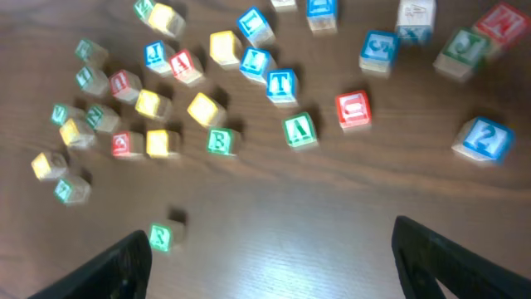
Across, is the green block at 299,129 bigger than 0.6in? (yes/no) yes
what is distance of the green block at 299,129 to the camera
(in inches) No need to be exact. 11in from the camera.
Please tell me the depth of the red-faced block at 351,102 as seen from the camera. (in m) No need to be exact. The red-faced block at 351,102 sits about 0.27m away.
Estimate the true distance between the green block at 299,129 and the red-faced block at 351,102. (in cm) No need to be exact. My estimate is 6cm.
